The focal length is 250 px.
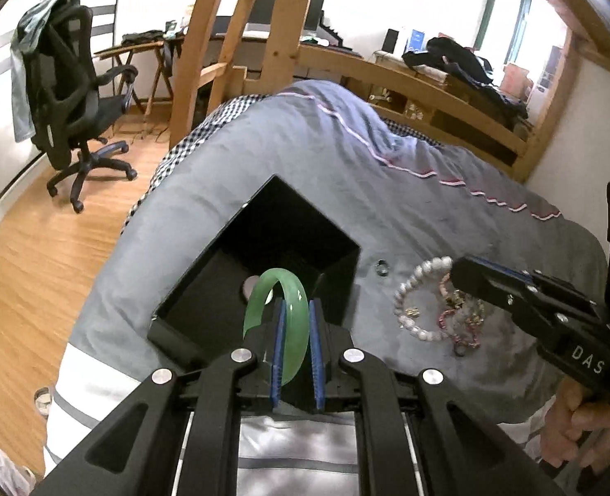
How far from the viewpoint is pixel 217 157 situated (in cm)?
29.4

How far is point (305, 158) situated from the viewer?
1.170 feet

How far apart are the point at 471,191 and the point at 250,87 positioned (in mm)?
705

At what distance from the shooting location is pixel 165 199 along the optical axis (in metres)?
0.244

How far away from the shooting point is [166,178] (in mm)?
270

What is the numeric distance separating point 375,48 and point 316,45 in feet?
1.967

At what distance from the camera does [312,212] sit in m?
0.250

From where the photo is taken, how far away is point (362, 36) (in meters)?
1.357

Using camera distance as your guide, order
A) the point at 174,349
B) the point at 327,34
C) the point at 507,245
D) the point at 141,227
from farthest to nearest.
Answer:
the point at 327,34
the point at 507,245
the point at 141,227
the point at 174,349

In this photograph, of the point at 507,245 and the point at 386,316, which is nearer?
the point at 386,316

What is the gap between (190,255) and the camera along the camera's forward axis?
217 mm

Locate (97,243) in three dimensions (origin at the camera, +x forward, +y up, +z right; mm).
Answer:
(837, 21, -904)

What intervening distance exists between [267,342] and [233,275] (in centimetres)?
15.4

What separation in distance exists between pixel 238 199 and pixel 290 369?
0.676 feet

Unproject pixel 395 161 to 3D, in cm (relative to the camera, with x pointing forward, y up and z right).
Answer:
(50.9, 18.9, 19.8)

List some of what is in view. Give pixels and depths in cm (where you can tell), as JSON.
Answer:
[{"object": "grey duvet", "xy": [383, 186], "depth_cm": 43.0}, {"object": "white bracelet", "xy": [414, 302]}, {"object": "green jade bangle", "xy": [290, 311]}, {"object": "open black box", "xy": [301, 216], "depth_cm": 25.5}, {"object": "small ring", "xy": [381, 266]}]

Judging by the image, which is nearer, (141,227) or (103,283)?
(103,283)

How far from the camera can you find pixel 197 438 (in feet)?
0.143
